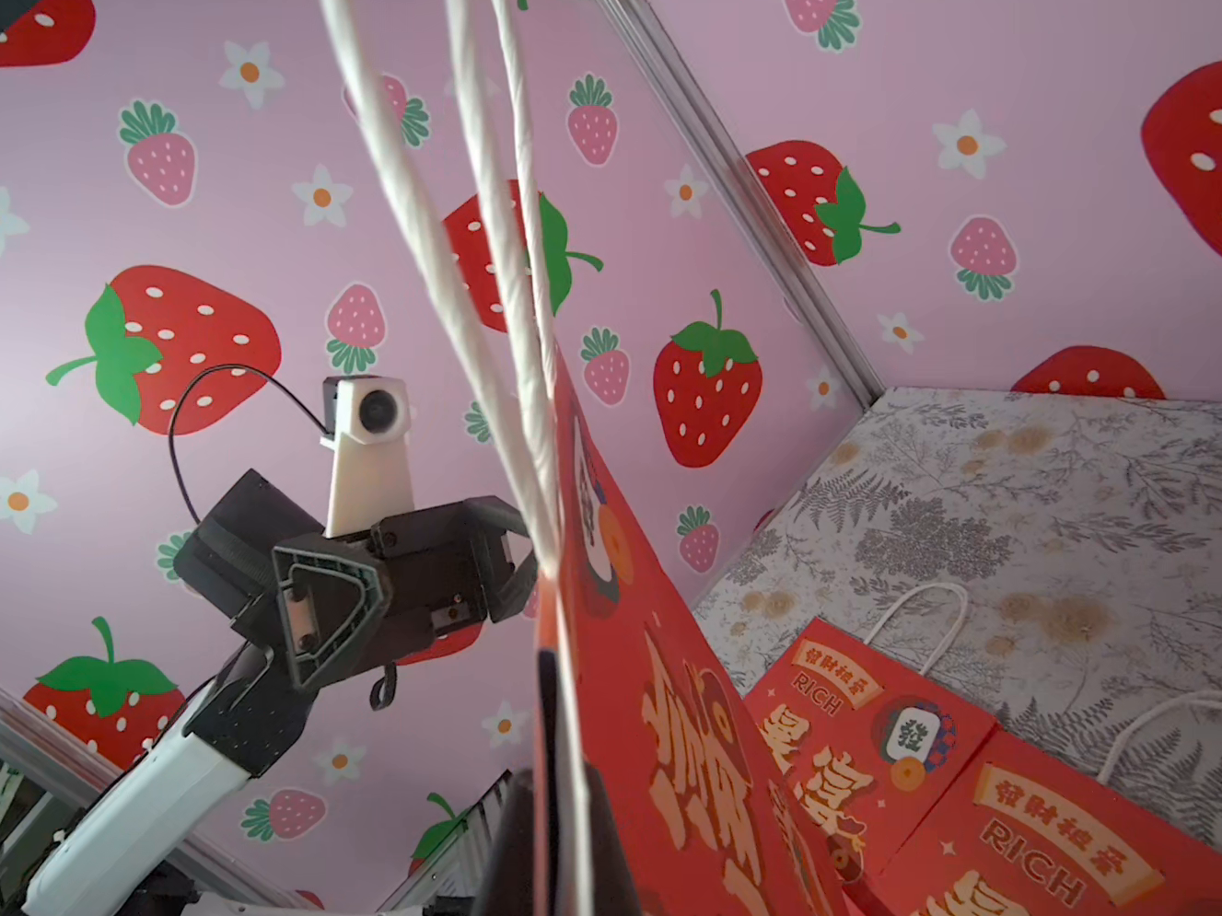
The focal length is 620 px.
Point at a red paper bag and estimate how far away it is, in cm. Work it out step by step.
Location: (871, 736)
Edges: (765, 674), (930, 809)
Span in pixels = √((930 − 765)² + (809 − 674)²) = 213 px
True span ≈ 19.1 cm
Depth = focal length × true span / span in pixels = 620 × 19.1 / 213 = 55.6 cm
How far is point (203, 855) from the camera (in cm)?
73.8
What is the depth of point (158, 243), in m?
0.66
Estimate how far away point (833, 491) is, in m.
0.80
